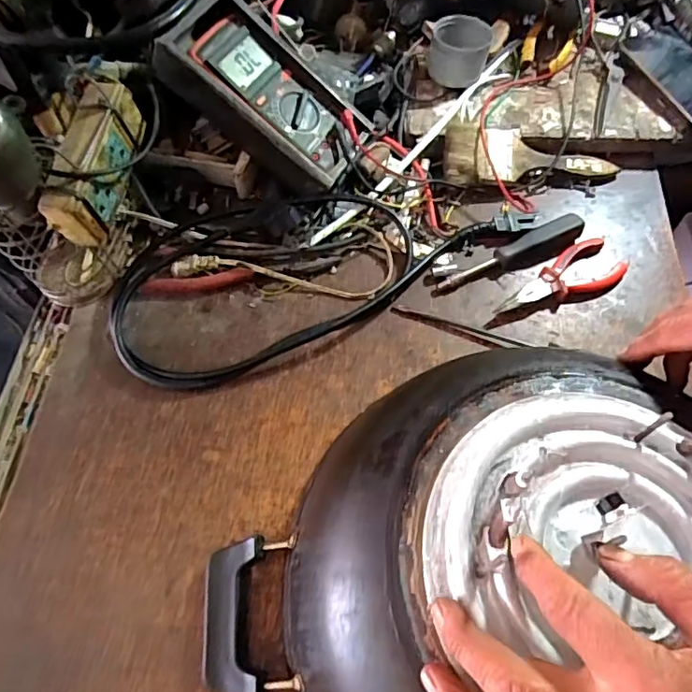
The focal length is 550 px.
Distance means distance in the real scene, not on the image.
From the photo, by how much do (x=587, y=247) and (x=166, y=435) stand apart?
1.462ft

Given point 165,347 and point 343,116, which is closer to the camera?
point 165,347

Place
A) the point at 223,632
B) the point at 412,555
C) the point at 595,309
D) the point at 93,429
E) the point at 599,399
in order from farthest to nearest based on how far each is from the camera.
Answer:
the point at 595,309, the point at 93,429, the point at 223,632, the point at 599,399, the point at 412,555

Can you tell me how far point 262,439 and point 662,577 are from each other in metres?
0.312

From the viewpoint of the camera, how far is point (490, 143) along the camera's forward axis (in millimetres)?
588

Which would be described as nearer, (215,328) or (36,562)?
(36,562)

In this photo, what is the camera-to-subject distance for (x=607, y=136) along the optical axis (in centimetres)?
60.7

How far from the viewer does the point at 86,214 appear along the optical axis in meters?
0.437

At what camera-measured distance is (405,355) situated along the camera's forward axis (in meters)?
0.512

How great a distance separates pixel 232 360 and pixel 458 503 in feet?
0.886

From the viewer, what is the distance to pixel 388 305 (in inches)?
21.23

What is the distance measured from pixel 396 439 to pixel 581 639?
147 mm

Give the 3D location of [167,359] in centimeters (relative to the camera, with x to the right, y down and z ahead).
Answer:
(-16.4, 1.2, 51.3)

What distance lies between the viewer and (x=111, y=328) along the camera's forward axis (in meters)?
0.519

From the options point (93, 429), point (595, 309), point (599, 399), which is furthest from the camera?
point (595, 309)

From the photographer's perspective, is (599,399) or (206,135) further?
(206,135)

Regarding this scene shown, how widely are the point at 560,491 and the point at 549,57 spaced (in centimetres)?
57.9

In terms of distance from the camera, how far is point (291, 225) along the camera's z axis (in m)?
0.544

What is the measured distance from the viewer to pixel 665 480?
1.044 ft

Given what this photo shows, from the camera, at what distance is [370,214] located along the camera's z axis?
0.572 m

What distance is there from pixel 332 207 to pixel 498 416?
1.086 ft

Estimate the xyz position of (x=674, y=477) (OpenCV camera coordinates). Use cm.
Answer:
(18.9, 7.5, 31.7)

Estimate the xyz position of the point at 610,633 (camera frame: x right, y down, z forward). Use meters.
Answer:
(0.111, 0.120, 0.233)
